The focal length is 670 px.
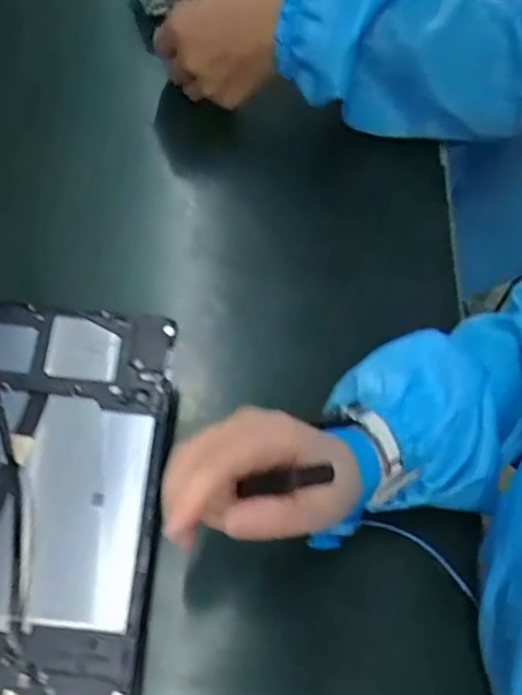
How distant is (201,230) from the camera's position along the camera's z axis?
0.56 m

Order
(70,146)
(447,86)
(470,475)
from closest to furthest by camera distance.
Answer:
(470,475) < (447,86) < (70,146)

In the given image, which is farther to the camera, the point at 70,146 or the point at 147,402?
the point at 70,146

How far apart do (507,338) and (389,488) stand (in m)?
0.13

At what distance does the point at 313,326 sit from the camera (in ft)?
1.81

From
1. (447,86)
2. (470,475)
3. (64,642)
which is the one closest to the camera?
(64,642)

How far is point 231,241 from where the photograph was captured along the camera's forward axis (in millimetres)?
551

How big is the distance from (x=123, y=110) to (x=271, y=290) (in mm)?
207

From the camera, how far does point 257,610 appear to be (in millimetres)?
390

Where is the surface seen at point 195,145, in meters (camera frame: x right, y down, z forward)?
(-0.055, -0.155, 0.597)

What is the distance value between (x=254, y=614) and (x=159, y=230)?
0.31 meters

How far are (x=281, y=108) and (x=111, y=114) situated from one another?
0.499 ft

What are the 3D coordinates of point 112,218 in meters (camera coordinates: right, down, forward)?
(-0.119, -0.095, 0.565)

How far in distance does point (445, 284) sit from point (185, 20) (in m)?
0.27

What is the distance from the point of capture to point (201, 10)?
0.53 metres

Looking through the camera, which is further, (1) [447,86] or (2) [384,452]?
(1) [447,86]

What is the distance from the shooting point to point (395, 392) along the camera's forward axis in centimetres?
38.3

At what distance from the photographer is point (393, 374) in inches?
15.51

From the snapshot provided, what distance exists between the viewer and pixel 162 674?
37.1 cm

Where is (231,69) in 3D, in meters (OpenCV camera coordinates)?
(-0.023, -0.191, 0.545)

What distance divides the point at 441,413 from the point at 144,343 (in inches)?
7.19

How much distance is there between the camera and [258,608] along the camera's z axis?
390mm

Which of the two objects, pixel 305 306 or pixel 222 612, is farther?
pixel 305 306
